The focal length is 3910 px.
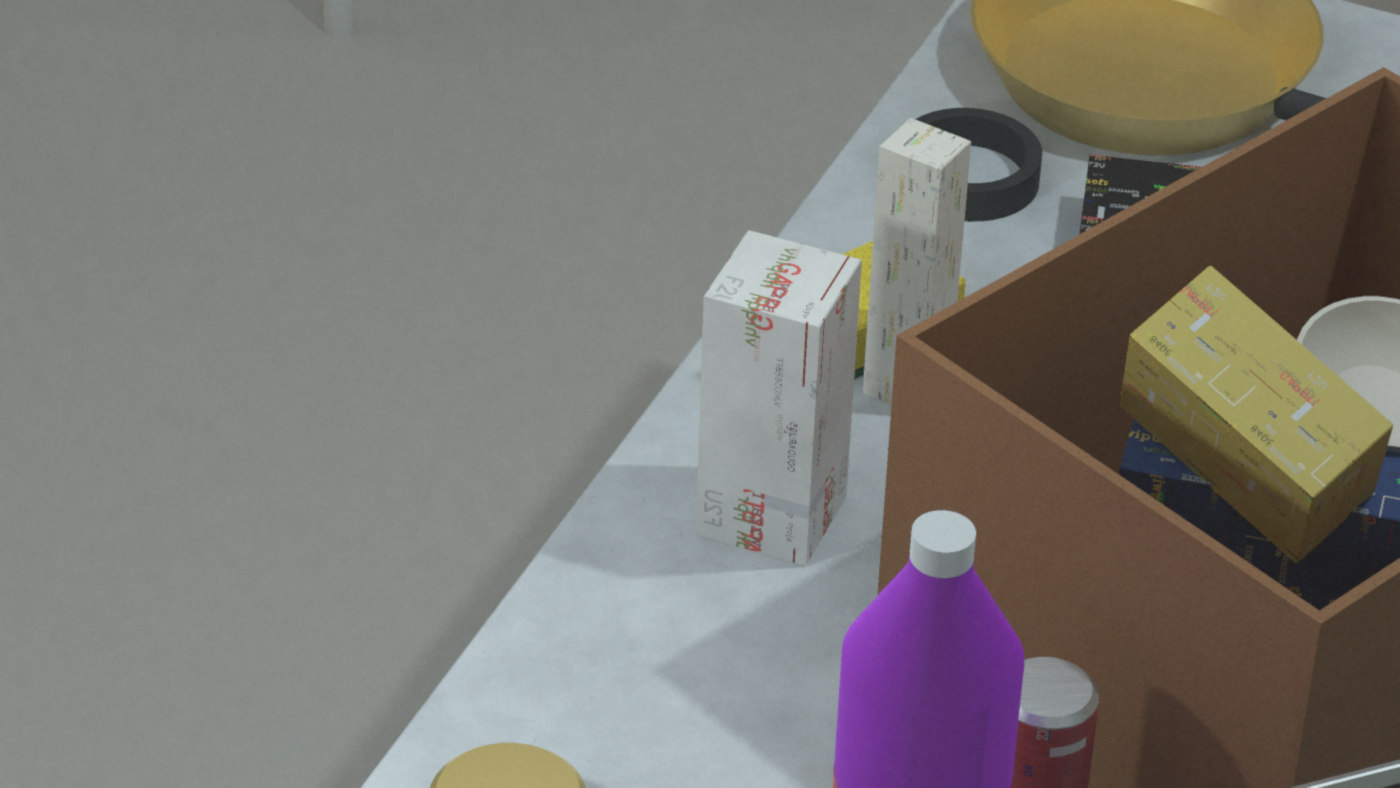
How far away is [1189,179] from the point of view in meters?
2.210

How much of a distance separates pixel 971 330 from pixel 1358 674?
0.971 ft

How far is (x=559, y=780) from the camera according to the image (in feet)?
6.837

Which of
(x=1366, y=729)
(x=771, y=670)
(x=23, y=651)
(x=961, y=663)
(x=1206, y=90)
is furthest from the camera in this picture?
(x=23, y=651)

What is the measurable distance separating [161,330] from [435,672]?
0.522m

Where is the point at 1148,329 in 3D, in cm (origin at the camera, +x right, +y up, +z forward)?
(23.6, 3.4, 206.0)

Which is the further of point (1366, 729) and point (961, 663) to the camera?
point (1366, 729)

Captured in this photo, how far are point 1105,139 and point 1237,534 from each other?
0.539 metres

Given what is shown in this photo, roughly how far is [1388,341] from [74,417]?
5.116 feet

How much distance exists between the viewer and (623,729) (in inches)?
85.28

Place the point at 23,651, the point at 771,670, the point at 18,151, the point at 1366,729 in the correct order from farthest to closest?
the point at 18,151 → the point at 23,651 → the point at 771,670 → the point at 1366,729

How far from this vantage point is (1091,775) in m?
2.122

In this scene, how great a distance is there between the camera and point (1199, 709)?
6.641 feet

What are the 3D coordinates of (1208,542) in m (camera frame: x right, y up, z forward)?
(0.256, -0.075, 1.966)

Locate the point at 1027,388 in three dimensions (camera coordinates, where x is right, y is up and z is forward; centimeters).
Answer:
(18.4, 0.3, 219.6)

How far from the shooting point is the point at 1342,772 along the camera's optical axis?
6.638ft

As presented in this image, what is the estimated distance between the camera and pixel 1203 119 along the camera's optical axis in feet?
8.418

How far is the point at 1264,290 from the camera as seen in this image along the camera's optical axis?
2324mm

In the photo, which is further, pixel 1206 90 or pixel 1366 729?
pixel 1206 90

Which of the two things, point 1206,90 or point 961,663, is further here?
point 1206,90

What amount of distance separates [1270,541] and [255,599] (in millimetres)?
1337

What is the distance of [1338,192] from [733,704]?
48.7 centimetres

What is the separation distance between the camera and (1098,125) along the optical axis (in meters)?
2.583
